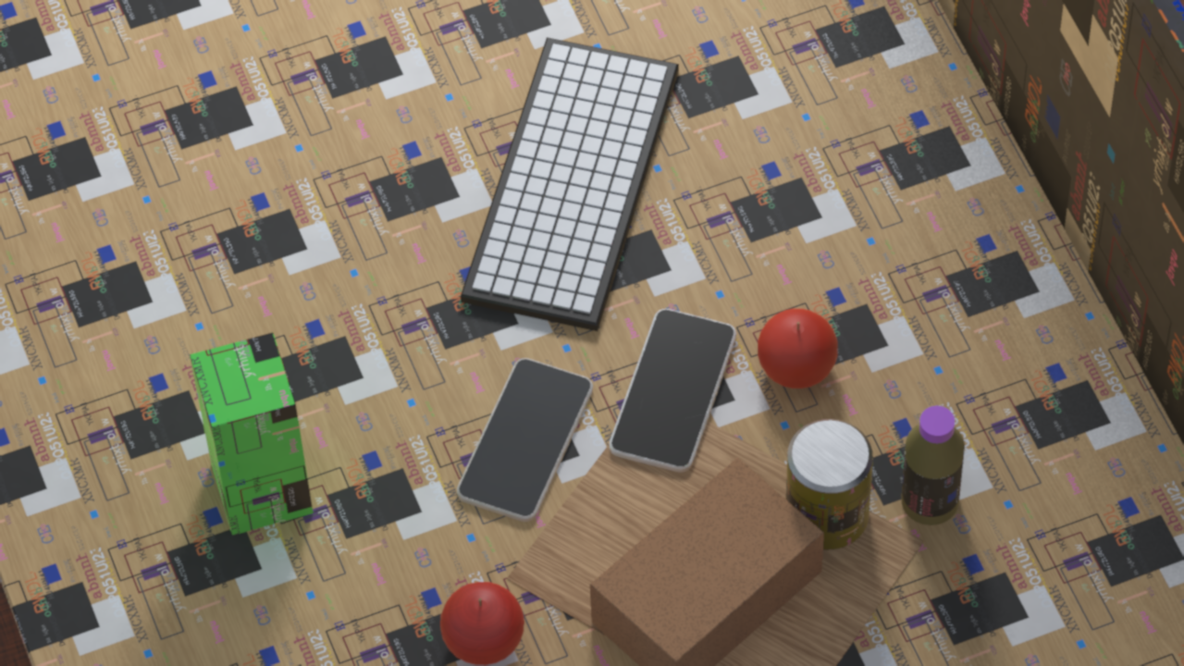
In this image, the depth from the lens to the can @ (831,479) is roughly 3.6 meters.
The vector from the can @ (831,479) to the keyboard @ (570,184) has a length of 0.4 meters.
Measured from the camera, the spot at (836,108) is 4.0 meters away.
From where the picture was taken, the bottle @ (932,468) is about 3.7 meters away.
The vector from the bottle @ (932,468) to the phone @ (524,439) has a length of 0.4 meters.
